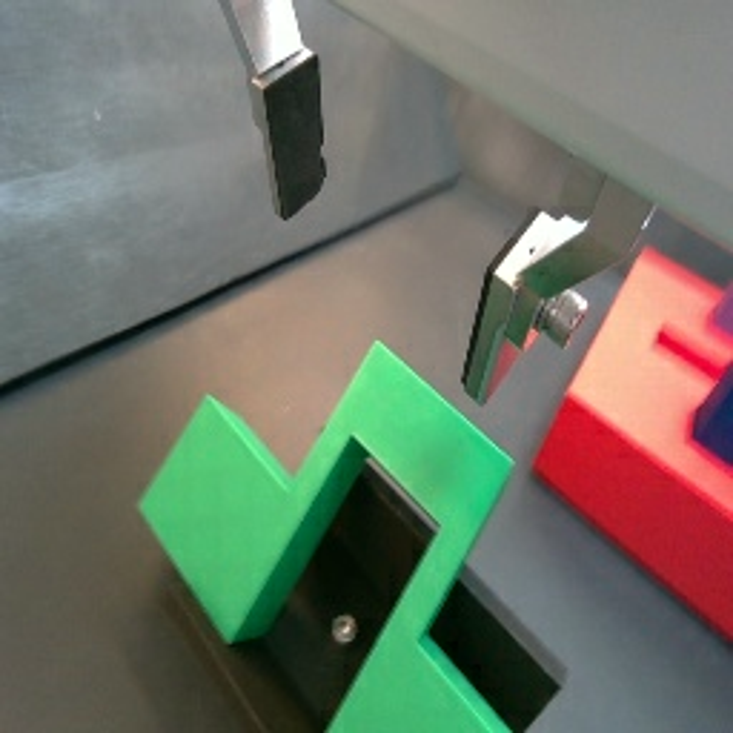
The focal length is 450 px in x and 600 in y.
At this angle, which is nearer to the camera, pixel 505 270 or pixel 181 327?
pixel 505 270

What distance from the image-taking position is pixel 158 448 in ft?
0.785

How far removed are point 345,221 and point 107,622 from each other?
0.311 m

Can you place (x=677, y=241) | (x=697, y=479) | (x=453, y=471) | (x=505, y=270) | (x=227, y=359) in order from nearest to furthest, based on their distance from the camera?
(x=505, y=270) < (x=453, y=471) < (x=697, y=479) < (x=227, y=359) < (x=677, y=241)

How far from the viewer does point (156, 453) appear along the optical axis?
0.777 ft

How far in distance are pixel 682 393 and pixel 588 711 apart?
6.45 inches

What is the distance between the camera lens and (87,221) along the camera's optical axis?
0.270 meters

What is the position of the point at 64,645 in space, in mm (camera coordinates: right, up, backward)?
(-116, -83, -175)

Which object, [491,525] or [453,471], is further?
[491,525]

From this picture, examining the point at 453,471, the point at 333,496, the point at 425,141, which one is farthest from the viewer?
the point at 425,141

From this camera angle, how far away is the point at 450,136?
1.854ft

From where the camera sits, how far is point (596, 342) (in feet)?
0.968

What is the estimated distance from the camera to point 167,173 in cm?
30.9

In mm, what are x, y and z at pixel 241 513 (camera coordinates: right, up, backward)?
(-44, -42, -170)

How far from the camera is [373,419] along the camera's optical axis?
6.56 inches

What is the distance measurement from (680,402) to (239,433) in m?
0.263

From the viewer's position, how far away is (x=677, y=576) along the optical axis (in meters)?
0.246

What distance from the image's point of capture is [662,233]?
1.505ft

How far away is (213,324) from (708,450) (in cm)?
30.7

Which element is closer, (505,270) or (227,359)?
(505,270)

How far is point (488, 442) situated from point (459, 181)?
46.8 centimetres

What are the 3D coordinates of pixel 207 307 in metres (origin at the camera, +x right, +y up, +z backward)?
(-0.108, 0.031, -0.318)

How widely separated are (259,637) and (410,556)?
0.067 metres
